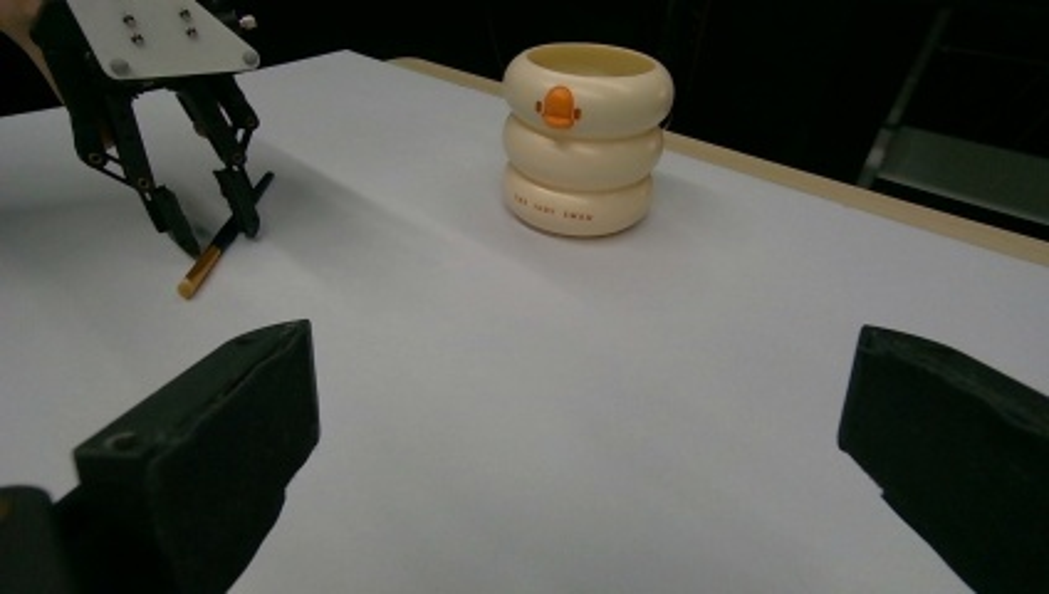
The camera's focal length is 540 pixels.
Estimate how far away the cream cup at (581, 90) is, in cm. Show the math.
Actual size ≈ 9.7 cm
Opposite edges: (503, 90), (671, 90)
Size in the image = 671 − 503 = 168 px
Depth = focal length × actual size / size in the image = 540 × 9.7 / 168 = 31.2 cm
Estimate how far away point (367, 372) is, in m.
0.249
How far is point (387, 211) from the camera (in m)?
0.368
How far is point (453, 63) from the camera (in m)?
1.442
